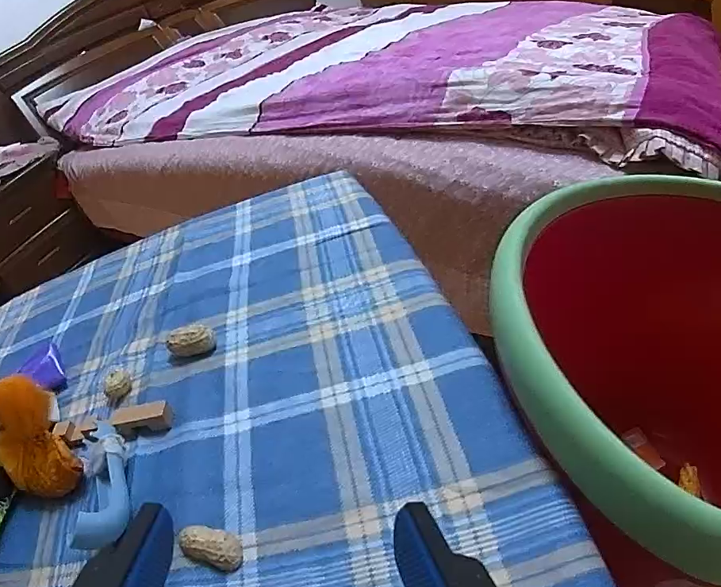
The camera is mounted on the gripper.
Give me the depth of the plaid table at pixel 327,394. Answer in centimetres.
Somewhere near 22.0 cm.

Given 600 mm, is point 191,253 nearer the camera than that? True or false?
True.

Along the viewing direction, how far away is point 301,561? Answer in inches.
About 6.1 in from the camera.

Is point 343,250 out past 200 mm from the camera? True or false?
True.

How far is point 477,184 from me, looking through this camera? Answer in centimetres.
Its depth is about 63.3 cm.

